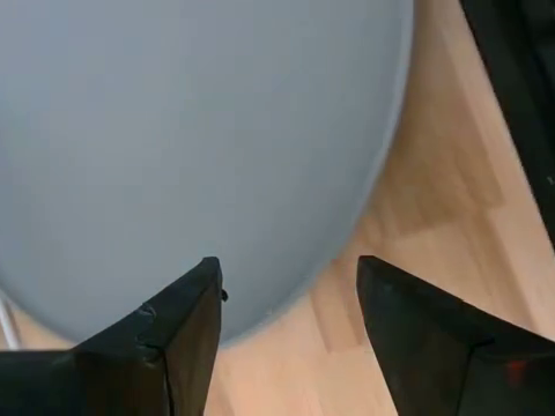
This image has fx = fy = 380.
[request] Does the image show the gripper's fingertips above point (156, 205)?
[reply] No.
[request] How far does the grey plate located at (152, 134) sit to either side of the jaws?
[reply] It's 5.6 cm to the left.
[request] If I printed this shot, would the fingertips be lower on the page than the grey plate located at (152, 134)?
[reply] Yes.
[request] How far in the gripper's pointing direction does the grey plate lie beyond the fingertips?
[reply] Roughly 6.8 cm.
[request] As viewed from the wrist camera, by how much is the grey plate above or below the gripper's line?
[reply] Approximately 3.1 cm up.
